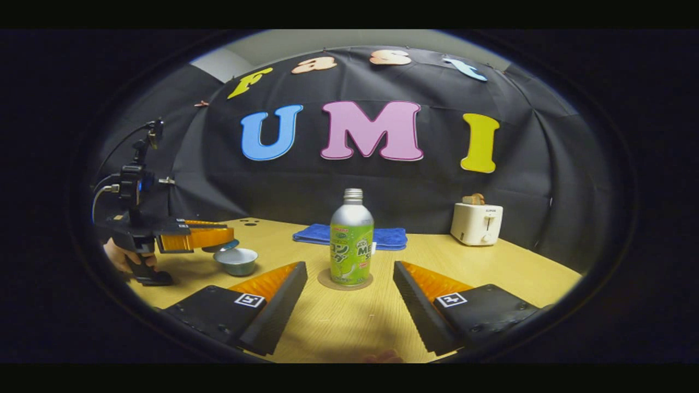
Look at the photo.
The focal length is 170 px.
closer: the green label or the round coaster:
The green label.
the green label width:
62 millimetres.
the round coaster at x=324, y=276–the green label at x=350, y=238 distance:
113 millimetres.
